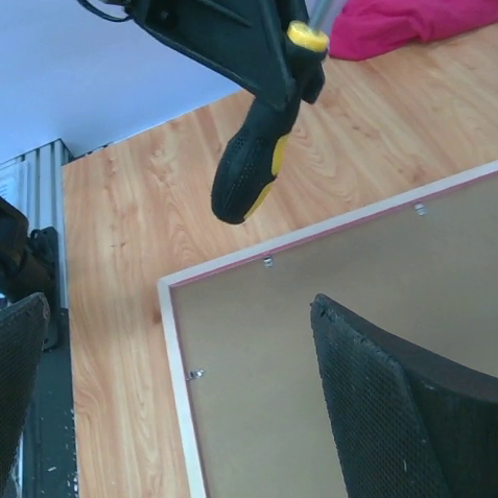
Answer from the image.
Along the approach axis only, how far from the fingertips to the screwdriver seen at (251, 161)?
Approx. 8.3 centimeters.
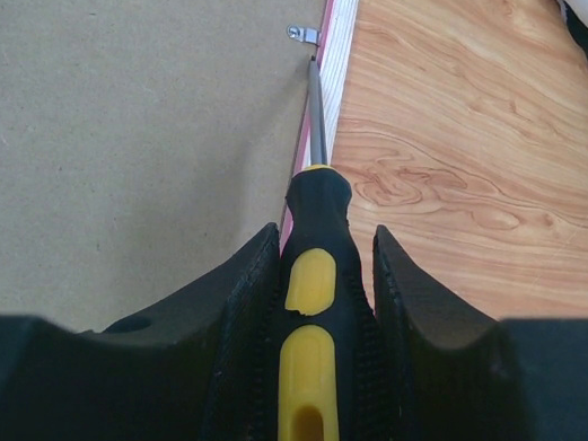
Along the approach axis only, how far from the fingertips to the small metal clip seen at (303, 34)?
Approx. 13.0 centimeters.
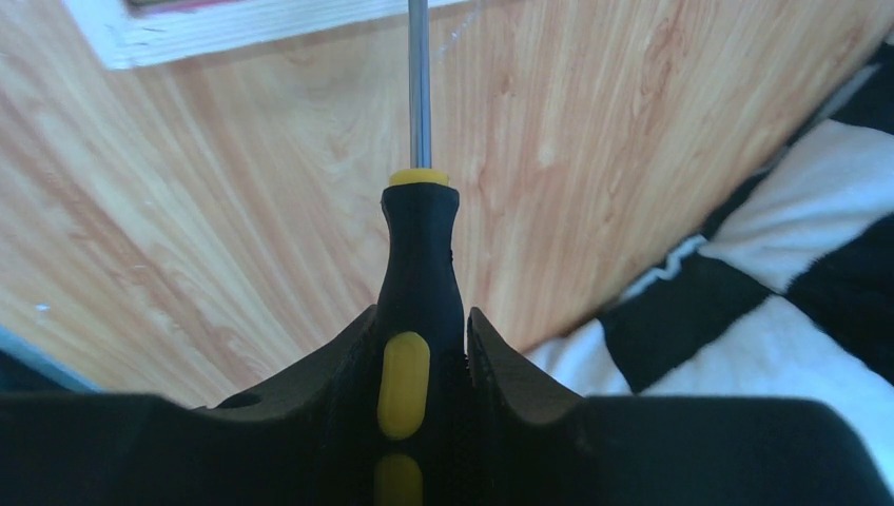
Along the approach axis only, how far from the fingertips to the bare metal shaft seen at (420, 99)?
Approx. 4.4 centimeters.
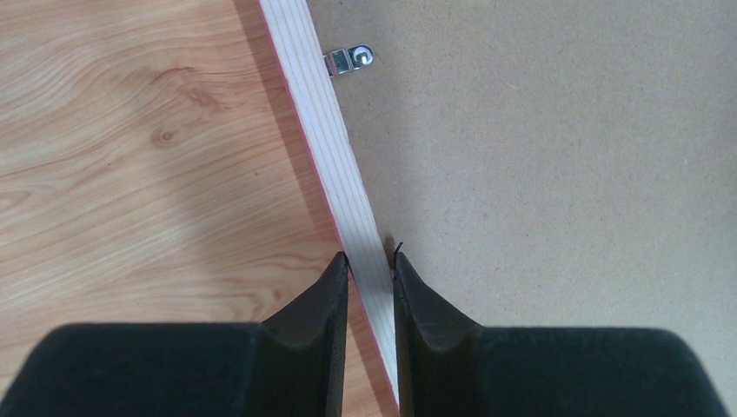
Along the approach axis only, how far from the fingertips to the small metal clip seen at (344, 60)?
Approx. 4.8 centimeters.
